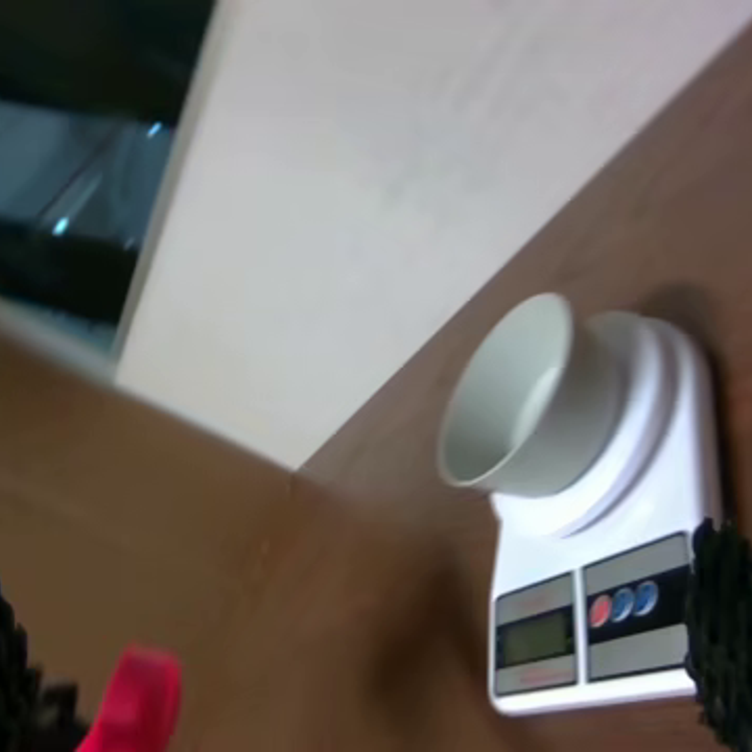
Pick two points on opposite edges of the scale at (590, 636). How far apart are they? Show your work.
Actual size ≈ 21.0 cm
Opposite edges: (603, 702), (608, 313)
Size in the image = √((608 − 603)² + (702 − 313)²) = 389 px
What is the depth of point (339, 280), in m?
0.82
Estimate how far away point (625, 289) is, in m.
0.47
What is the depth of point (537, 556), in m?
0.38
